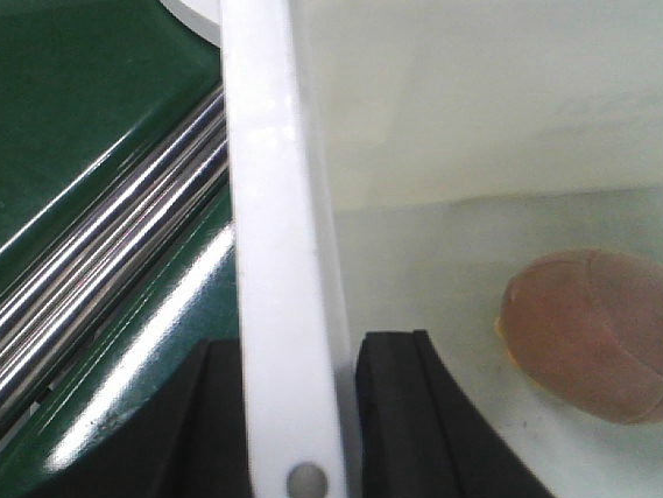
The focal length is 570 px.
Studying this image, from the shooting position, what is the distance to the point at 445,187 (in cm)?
33.0

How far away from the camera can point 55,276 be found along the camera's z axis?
0.456m

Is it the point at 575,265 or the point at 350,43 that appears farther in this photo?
the point at 575,265

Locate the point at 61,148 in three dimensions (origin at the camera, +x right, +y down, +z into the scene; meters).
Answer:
(-0.246, -0.091, 0.517)

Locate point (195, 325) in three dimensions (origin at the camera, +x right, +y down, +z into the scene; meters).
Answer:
(-0.104, 0.059, 0.441)

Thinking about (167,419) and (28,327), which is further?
(28,327)

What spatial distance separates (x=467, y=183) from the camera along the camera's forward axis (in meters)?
0.331

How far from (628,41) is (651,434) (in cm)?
19.7

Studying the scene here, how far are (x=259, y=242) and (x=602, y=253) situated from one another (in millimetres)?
219

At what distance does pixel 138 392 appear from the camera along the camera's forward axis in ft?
1.356

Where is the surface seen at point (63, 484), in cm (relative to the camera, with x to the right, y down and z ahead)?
(-3.1, 2.7, 6.8)

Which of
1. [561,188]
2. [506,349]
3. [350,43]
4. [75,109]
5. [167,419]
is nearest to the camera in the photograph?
[167,419]

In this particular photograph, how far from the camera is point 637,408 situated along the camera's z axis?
0.827 ft

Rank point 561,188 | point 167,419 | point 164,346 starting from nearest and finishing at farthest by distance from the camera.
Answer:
point 167,419 < point 561,188 < point 164,346

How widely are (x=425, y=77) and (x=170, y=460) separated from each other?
18.7cm

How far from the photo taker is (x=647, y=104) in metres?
0.265

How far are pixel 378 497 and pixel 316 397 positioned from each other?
0.050ft

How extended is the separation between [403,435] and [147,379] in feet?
1.222

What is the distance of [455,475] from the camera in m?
0.076

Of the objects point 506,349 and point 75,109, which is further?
point 75,109

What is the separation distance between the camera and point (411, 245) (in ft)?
1.116

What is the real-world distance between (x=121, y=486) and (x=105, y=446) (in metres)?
0.011

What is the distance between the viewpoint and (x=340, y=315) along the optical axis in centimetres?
10.4
